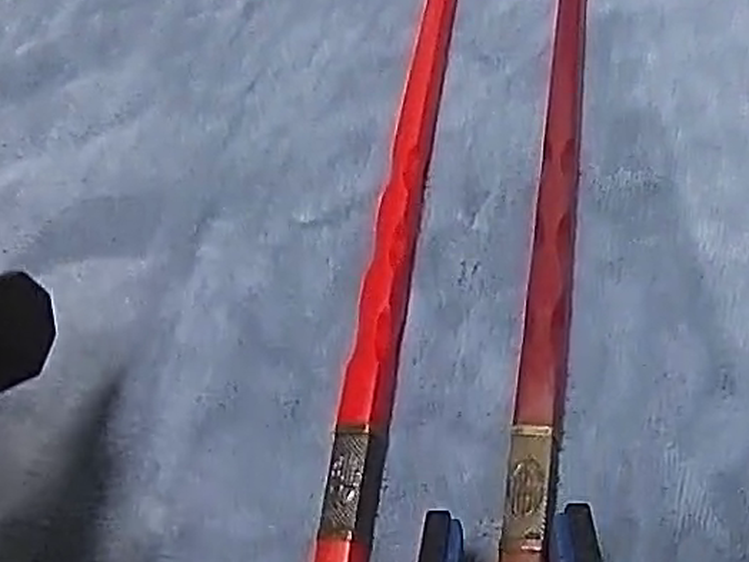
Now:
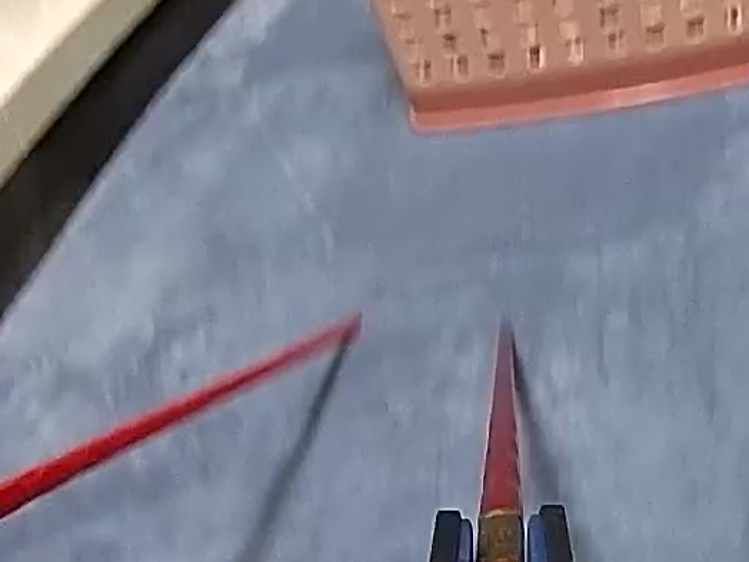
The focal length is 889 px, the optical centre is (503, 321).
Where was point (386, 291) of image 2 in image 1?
out of view
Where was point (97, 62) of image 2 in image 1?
out of view
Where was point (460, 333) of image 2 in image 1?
out of view
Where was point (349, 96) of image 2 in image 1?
out of view
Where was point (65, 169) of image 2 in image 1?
out of view
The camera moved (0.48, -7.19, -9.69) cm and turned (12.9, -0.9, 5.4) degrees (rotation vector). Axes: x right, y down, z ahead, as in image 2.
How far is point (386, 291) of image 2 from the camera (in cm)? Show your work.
In image 1: out of view, so can't triangulate
Depth ~ 37.5 cm
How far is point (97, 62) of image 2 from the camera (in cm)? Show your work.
In image 1: out of view, so can't triangulate
Depth ~ 60.2 cm
